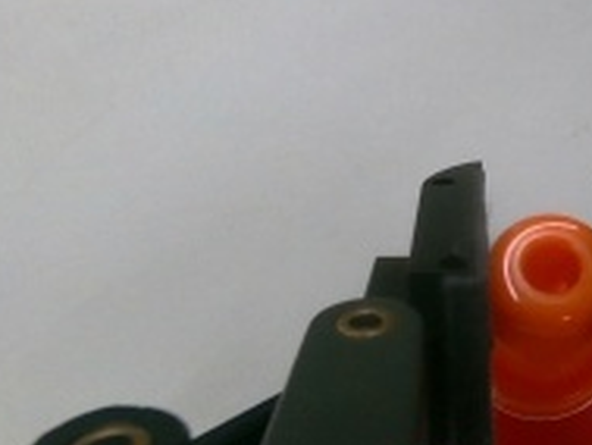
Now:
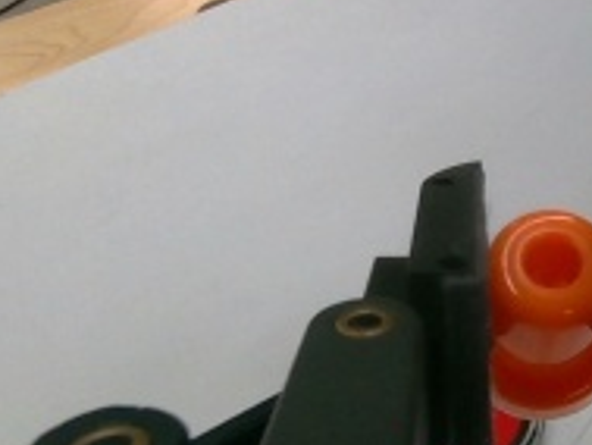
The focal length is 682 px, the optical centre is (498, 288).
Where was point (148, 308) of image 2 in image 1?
[139, 263]
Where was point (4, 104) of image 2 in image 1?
out of view
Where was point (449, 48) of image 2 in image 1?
out of view
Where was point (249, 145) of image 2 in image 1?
[276, 13]
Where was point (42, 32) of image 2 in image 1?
out of view
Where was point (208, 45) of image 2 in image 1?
out of view
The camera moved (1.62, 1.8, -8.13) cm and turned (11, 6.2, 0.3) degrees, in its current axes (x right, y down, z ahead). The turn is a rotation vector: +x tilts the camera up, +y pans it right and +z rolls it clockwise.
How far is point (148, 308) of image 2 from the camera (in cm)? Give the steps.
Match in image 1: (139, 263)
Lens distortion: small
Corrected for the turn = (139, 263) rotated by (-11, -6.2, -0.3) degrees = (33, 400)
Parallax in x = 33 - 148 = -115 px
Pixels from centre = 33 - 498 = -465 px
Depth = (focal length * move right - pixels from centre * move ahead) / parallax = (682 * 1.62 - (-465) * (-8.13)) / (-115) = (1104.84 - 3780.45) / (-115) = -2675.61 / (-115) = 23.3 cm
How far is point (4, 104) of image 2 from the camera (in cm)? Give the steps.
Match in image 1: out of view, so can't triangulate
Depth by eye: about 29.6 cm
